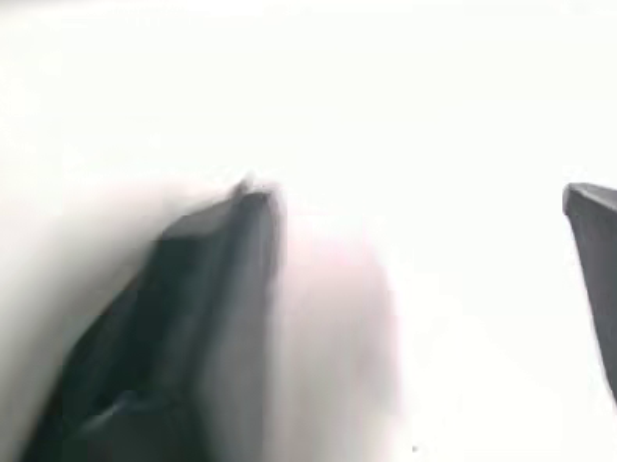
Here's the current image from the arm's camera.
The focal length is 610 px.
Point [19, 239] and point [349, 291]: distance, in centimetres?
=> roughly 5.2 cm
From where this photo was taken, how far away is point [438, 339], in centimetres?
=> It's roughly 11.5 cm from the lens.
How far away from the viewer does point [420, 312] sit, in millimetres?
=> That's 115 mm.
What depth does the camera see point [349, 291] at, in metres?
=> I'd say 0.107 m.
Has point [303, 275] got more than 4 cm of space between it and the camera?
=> yes
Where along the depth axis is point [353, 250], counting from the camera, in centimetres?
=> It's about 11.1 cm away.
